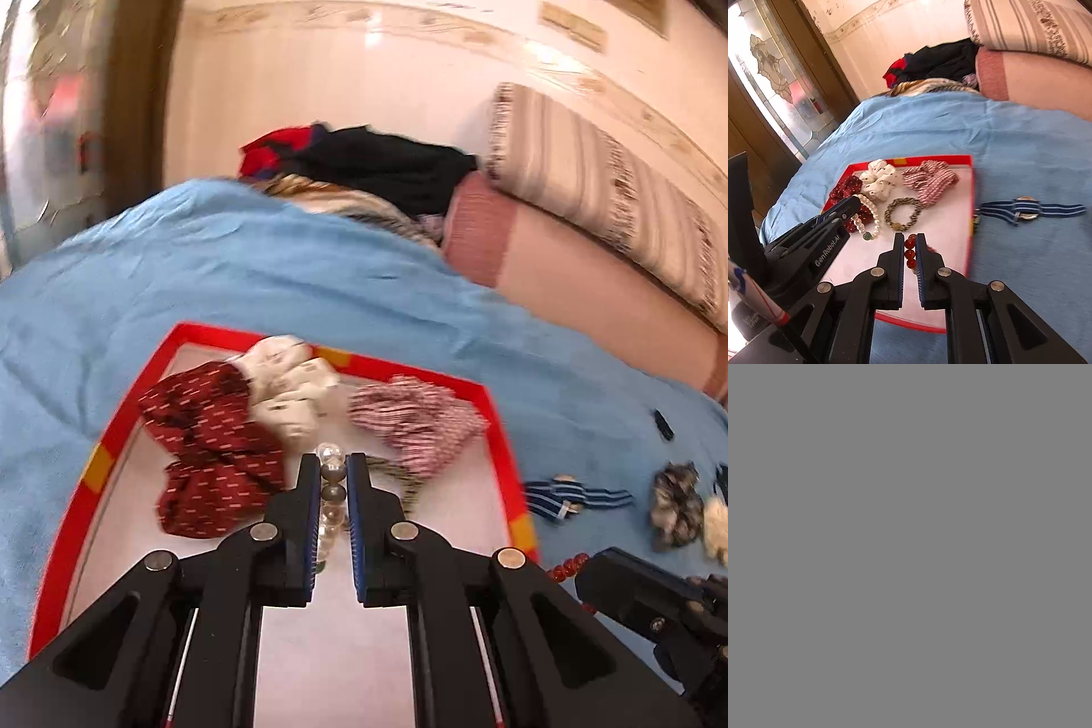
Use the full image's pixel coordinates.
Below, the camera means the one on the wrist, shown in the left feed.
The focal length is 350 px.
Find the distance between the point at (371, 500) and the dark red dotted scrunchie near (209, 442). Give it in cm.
Around 10.7 cm.
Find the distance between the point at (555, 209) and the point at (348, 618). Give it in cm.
Around 62.5 cm.
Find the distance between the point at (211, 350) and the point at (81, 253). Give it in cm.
Around 31.2 cm.
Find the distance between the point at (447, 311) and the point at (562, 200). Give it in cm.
Around 30.6 cm.
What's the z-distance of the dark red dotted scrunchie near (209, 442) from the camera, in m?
0.161 m or so.
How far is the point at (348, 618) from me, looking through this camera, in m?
Close to 0.144 m.
